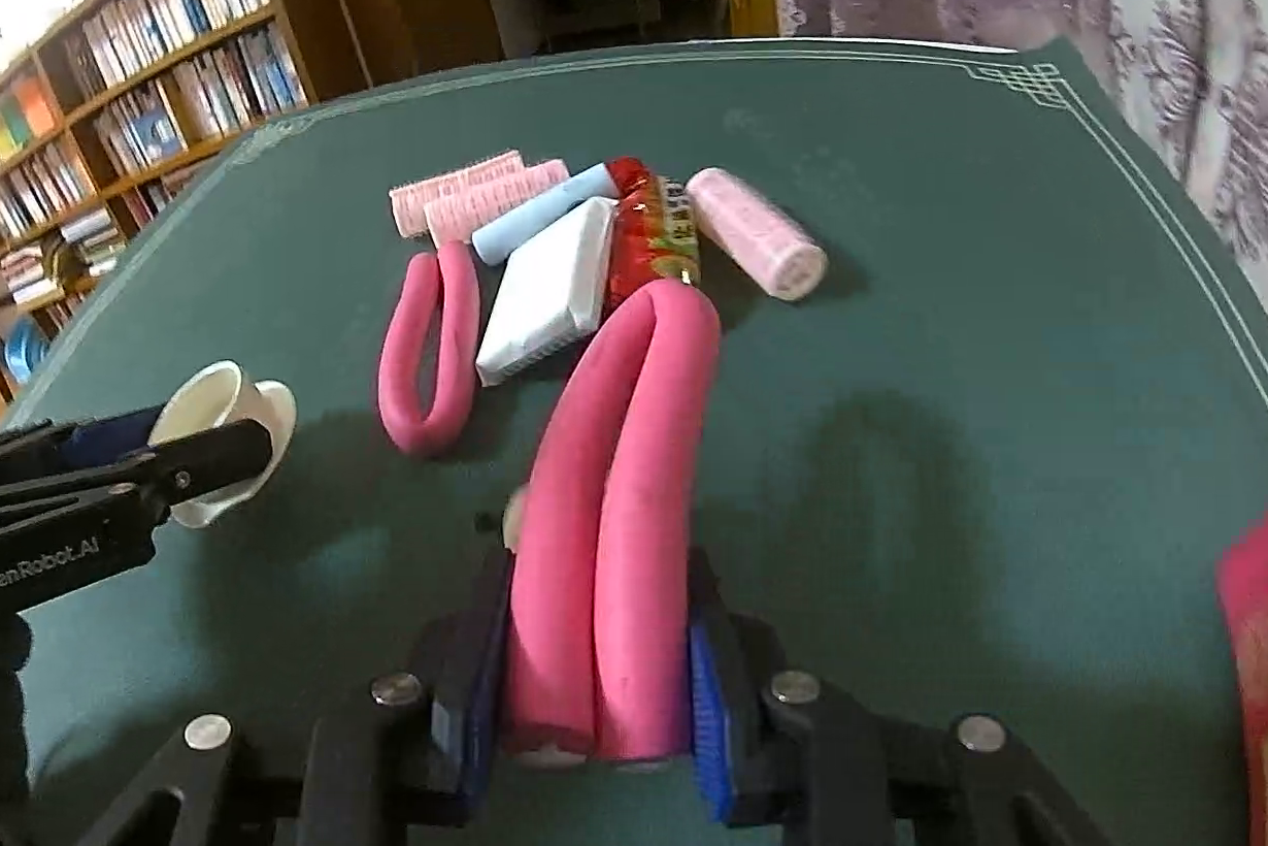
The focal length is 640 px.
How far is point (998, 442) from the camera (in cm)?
17.6
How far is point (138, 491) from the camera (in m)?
0.131
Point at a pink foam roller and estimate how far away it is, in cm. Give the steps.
Location: (446, 271)
Edges: (382, 347), (474, 350)
Apparent size = sqrt((474 - 382)**2 + (350 - 347)**2) = 92 px
True size ~ 3.5 cm
Depth = focal length * true size / apparent size = 640 * 3.5 / 92 = 24.3 cm
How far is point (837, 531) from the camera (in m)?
0.171
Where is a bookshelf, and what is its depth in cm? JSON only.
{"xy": [223, 30], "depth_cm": 102.9}
